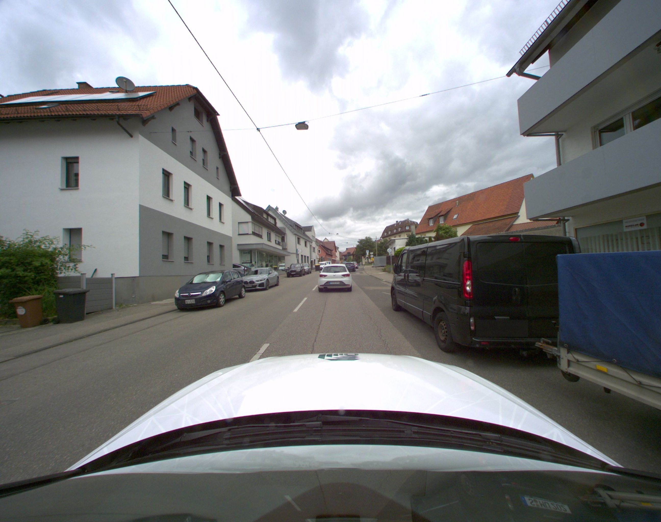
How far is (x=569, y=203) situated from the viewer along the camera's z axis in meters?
6.37

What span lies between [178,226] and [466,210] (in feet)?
144

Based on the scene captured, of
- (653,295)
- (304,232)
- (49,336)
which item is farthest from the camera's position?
(304,232)

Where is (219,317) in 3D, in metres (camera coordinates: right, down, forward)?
(-3.55, 1.75, 7.56)

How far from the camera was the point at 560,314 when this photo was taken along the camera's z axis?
8.10 feet

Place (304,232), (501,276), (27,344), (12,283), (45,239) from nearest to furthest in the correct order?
(501,276) < (27,344) < (12,283) < (45,239) < (304,232)

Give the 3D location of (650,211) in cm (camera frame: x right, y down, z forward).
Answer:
(744, -111, 583)

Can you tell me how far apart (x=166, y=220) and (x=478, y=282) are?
1452 centimetres

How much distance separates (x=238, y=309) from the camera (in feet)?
29.0

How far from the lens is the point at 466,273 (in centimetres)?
363

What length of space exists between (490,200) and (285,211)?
38.7m

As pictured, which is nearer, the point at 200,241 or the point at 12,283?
the point at 12,283

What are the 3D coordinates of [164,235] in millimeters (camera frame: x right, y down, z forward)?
(-9057, -1255, 13156)

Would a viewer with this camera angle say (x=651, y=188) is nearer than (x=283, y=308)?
Yes

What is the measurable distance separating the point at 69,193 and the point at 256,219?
17.6 meters

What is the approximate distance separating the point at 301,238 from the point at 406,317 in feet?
149

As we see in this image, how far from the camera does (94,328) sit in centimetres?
699

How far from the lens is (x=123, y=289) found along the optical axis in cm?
1096

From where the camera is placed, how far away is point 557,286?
2.48 m

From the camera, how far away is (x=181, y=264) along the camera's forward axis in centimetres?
1400

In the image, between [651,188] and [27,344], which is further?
[27,344]

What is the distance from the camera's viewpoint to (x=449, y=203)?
48.8 meters

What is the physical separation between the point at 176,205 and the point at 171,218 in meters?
0.95
